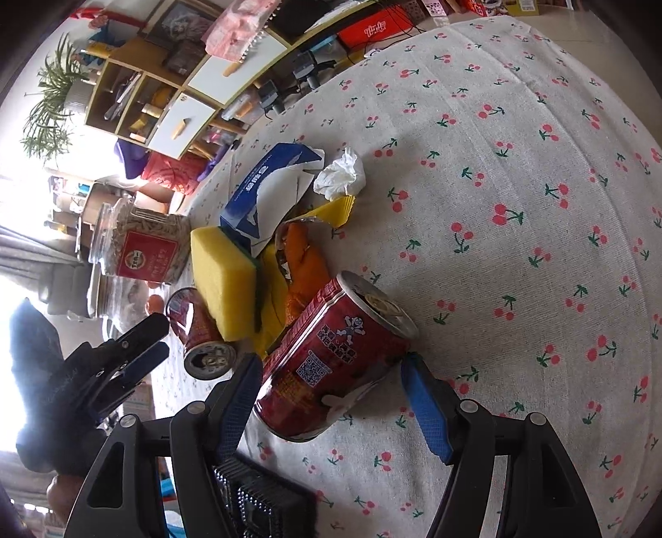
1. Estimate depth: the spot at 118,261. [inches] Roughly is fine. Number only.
10
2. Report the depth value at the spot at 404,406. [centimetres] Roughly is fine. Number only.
12
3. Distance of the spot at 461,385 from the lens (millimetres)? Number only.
108
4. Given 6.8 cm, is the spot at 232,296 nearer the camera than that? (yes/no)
no
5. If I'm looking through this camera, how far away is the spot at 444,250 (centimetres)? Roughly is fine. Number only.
12
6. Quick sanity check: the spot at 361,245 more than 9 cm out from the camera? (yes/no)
yes
